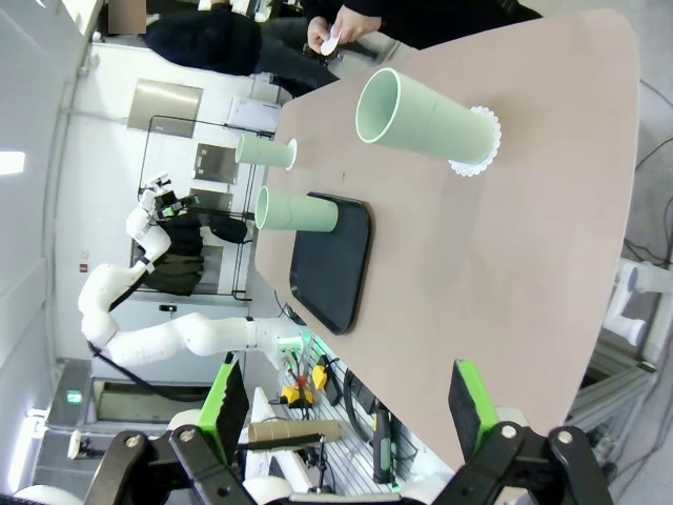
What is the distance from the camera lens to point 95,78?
3394 millimetres

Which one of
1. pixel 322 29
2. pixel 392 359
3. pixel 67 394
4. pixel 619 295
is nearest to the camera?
pixel 392 359

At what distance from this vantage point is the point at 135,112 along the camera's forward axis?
3.71 meters

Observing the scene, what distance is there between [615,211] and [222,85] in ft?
15.09

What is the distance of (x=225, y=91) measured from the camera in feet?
13.41

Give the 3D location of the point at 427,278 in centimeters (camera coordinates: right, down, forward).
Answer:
(12.4, 2.2, 54.1)

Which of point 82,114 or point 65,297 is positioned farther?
point 65,297

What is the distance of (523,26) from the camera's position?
387mm

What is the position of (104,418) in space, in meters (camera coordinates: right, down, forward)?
(-3.398, 2.228, 4.433)

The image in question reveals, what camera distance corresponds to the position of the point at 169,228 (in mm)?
3889

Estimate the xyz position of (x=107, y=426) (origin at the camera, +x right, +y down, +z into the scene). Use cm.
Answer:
(-308.4, 216.1, 406.2)

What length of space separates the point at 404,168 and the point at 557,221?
0.993 ft

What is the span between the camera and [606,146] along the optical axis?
0.991 ft

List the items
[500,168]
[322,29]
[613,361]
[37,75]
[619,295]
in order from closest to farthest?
[500,168], [619,295], [322,29], [613,361], [37,75]

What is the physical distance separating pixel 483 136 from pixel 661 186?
873 millimetres

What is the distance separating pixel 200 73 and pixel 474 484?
4777 mm

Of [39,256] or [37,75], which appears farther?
[39,256]

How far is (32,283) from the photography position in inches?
119.35

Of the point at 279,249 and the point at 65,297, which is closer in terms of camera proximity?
the point at 279,249

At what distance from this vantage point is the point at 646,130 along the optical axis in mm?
858

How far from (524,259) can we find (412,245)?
206mm

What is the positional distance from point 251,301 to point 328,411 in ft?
11.74

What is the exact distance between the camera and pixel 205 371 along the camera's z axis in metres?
4.47
